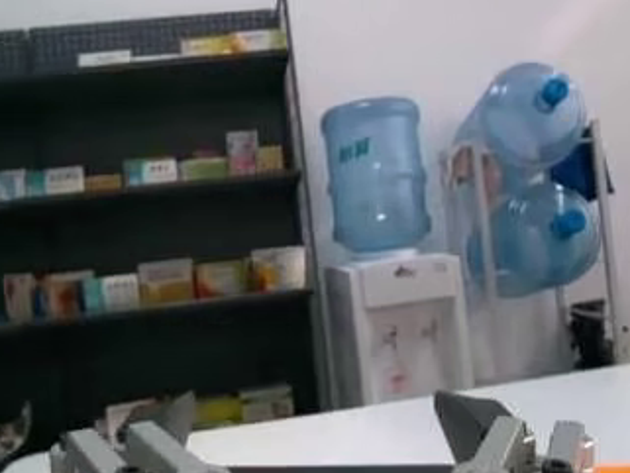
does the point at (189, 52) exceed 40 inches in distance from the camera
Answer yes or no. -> yes
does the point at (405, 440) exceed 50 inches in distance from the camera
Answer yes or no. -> no
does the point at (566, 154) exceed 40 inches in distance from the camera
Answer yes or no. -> yes
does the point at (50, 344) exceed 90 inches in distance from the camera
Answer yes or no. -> no
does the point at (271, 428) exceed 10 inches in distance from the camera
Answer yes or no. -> yes
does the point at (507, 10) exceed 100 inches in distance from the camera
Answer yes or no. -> no
